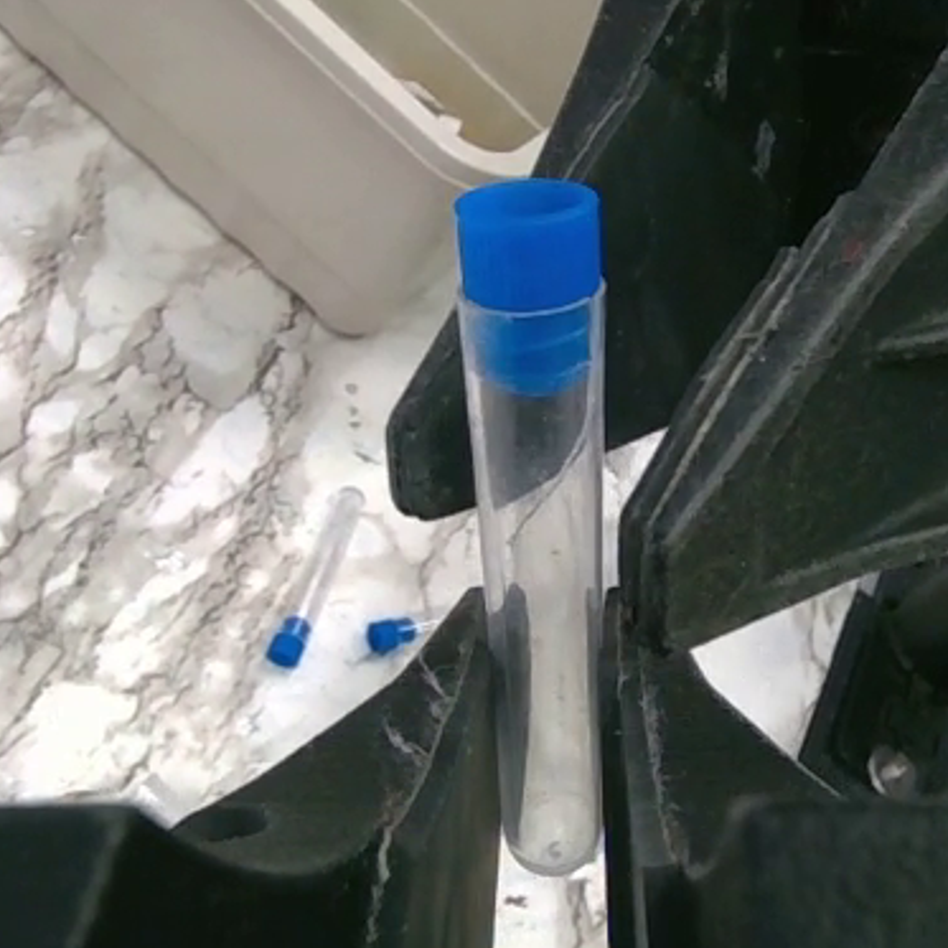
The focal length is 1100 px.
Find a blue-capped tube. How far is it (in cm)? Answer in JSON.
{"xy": [529, 222], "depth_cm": 9.0}
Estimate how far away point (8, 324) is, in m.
0.424
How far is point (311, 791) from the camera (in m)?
0.080
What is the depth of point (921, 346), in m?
0.113
